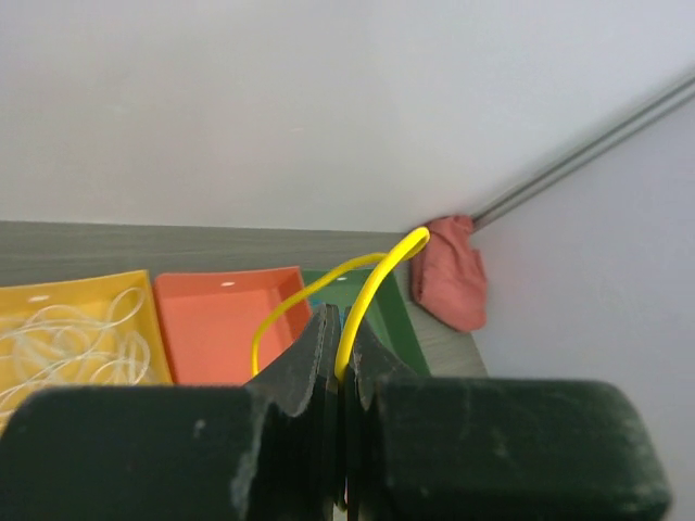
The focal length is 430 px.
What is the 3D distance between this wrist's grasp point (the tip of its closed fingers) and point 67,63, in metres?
0.303

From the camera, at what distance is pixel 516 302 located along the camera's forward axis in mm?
830

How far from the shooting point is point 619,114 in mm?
663

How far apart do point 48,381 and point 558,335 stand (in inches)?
30.03

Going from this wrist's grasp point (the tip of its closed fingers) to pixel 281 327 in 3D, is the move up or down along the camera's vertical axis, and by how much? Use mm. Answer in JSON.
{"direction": "down", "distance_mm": 70}

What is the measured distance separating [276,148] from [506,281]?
565 millimetres

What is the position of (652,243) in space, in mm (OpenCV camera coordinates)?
(477, -30, 663)

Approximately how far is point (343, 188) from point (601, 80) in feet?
1.214

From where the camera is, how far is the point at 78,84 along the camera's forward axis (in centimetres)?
32.4

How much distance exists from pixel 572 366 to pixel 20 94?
84.0 cm

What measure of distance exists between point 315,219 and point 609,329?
20.62 inches

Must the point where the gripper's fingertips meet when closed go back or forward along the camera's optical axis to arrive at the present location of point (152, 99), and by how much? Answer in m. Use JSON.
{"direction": "forward", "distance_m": 0.210}

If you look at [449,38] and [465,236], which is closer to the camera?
[449,38]

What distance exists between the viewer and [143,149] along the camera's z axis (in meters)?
0.412

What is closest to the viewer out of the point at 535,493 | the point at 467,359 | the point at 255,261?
the point at 535,493

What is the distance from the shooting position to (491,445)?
31 mm

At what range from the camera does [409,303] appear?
2.526 feet

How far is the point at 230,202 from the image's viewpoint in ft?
1.804

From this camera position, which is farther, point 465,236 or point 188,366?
point 465,236

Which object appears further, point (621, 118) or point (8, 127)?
point (621, 118)

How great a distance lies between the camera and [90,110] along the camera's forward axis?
1.148 feet

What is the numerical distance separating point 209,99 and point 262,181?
0.157m

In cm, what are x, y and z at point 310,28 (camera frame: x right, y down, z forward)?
(-3.2, -19.1, 34.6)

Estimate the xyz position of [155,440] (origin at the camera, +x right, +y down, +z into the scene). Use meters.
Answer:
(-0.014, 0.013, 0.031)

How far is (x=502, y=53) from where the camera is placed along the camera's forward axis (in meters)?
0.450

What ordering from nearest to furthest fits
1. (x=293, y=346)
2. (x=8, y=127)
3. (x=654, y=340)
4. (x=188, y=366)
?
(x=293, y=346) < (x=8, y=127) < (x=188, y=366) < (x=654, y=340)

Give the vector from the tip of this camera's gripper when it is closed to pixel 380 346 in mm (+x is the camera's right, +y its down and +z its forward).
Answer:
(11, 2, -49)
